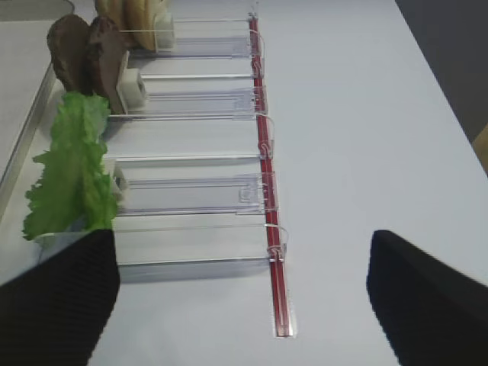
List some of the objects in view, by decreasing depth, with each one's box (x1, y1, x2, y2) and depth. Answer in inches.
tan bread bun: [125, 0, 161, 50]; 15.7 in
clear plastic dispenser rack: [102, 0, 295, 337]; 14.1 in
green lettuce leaf: [24, 92, 117, 240]; 10.3 in

